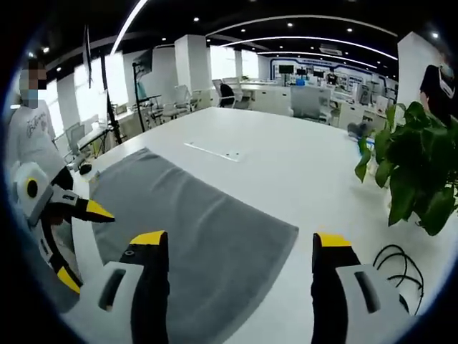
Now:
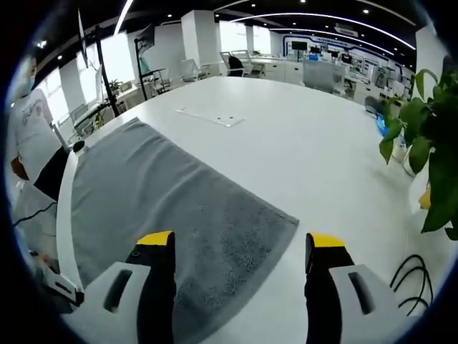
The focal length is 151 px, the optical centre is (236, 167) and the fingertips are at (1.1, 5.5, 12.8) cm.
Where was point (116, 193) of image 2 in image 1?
[148, 219]
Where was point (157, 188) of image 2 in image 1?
[187, 215]
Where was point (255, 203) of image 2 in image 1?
[265, 218]
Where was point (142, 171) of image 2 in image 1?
[172, 200]
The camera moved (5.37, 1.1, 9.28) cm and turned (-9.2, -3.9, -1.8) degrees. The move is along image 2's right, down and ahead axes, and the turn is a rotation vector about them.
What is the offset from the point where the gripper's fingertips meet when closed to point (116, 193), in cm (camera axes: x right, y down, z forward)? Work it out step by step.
In image 1: (148, 219)
Lens distortion: too large to triangulate
Estimated depth ~ 22.7 cm
Right of the camera ~ -24.0 cm
Down from the camera ~ 5.3 cm
Offset = (right, down, depth) - fingertips = (-24.0, 5.3, 22.7) - (1.1, 5.5, 12.8) = (-25.1, -0.2, 9.9) cm
Between the fingers? no
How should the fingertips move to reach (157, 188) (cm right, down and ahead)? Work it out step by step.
In image 1: (187, 215)
Lens distortion: too large to triangulate
Estimated depth ~ 23.4 cm
Right of the camera ~ -13.8 cm
Down from the camera ~ 3.8 cm
Offset = (right, down, depth) - fingertips = (-13.8, 3.8, 23.4) - (1.1, 5.5, 12.8) = (-14.9, -1.7, 10.6) cm
Between the fingers? no
